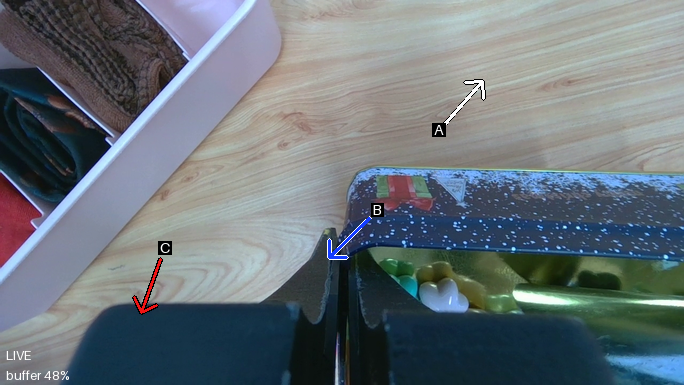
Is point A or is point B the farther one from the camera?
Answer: Point A.
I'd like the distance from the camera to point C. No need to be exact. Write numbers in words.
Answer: Three centimetres.
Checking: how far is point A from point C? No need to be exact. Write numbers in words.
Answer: Twenty-six centimetres.
